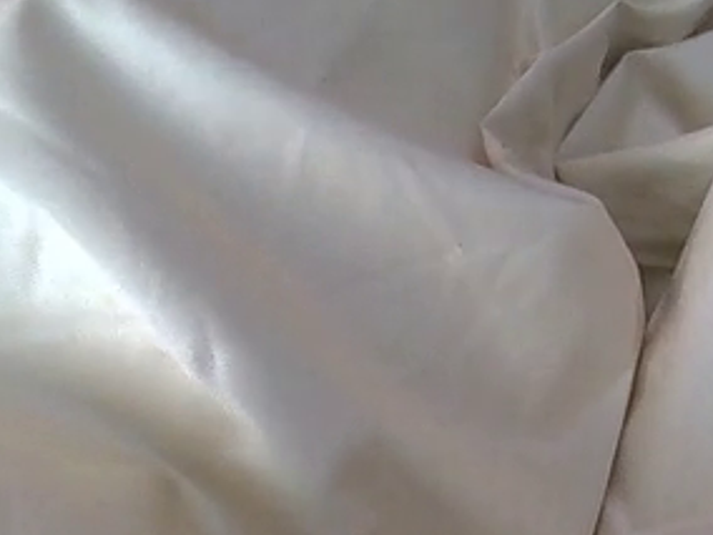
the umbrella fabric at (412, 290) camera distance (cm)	10.4
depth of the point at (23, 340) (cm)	9.2
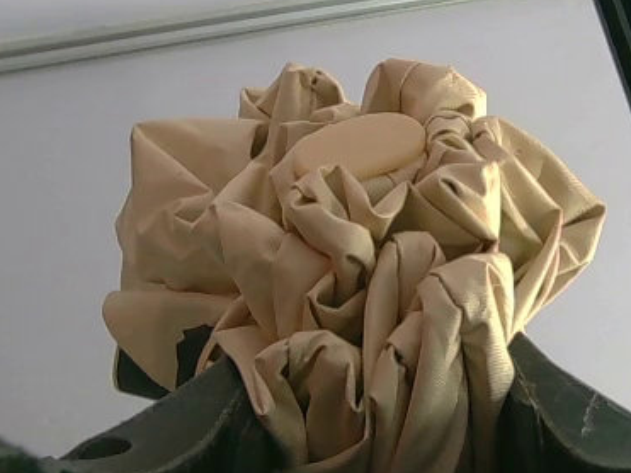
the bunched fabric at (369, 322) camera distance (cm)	9.7
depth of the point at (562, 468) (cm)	6.0
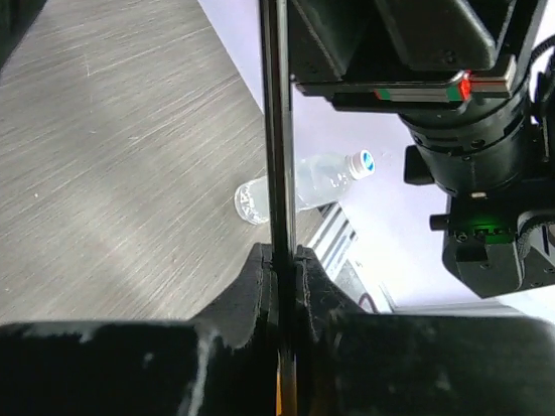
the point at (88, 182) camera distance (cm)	43.3
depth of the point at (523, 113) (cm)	17.0
